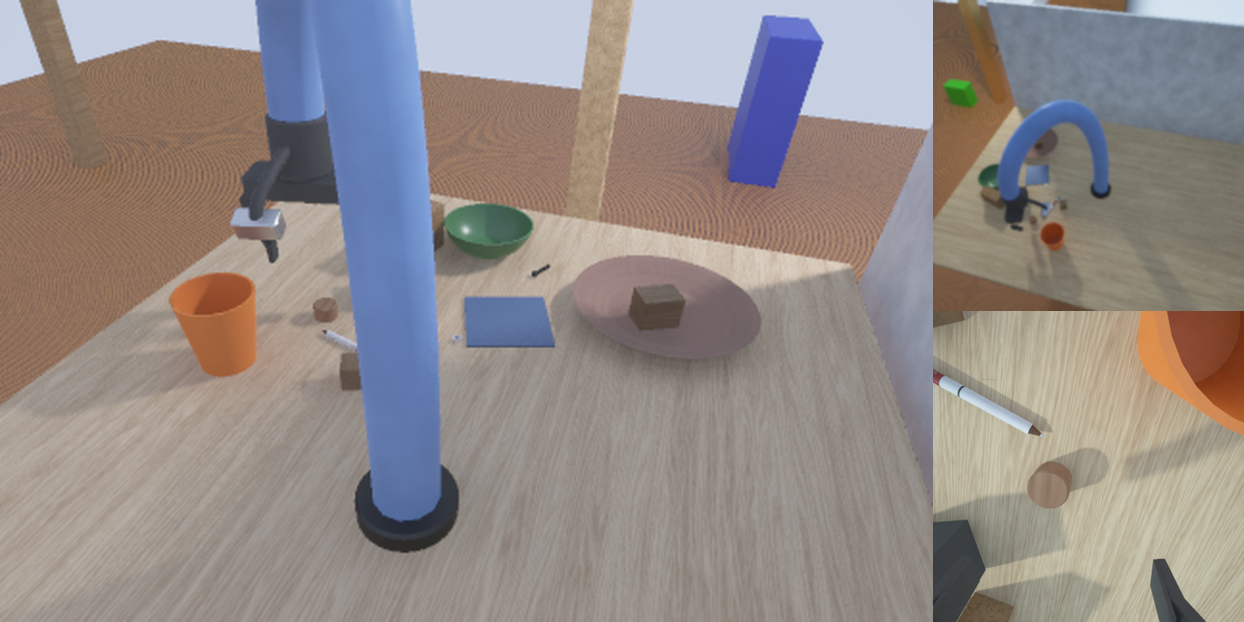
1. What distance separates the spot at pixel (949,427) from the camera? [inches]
6.0
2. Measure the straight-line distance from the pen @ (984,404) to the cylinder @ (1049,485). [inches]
2.7
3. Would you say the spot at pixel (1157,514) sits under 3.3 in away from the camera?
No
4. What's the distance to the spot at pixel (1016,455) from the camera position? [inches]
6.3
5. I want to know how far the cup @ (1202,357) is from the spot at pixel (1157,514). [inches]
4.4
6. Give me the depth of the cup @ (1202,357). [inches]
5.0
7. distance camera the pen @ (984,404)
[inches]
5.5
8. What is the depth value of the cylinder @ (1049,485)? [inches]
5.7
